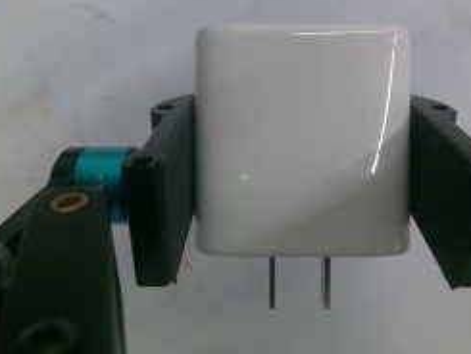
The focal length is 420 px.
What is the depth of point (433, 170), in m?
0.086
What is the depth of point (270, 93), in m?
0.093
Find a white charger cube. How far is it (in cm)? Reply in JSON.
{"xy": [302, 85], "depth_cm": 9.3}
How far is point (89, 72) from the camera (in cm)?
16.9
